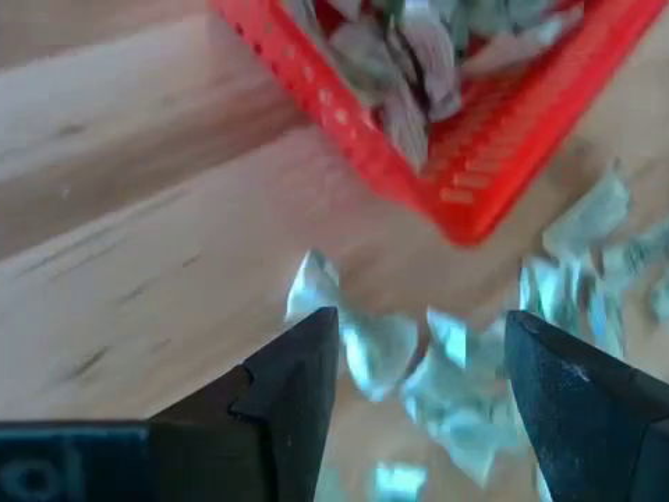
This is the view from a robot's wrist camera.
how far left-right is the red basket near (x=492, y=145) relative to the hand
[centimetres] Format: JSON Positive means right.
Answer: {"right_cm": 2.5}
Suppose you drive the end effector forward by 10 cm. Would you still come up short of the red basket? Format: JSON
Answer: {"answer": false}
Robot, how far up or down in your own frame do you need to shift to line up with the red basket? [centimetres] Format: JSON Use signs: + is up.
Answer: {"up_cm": 3.8}
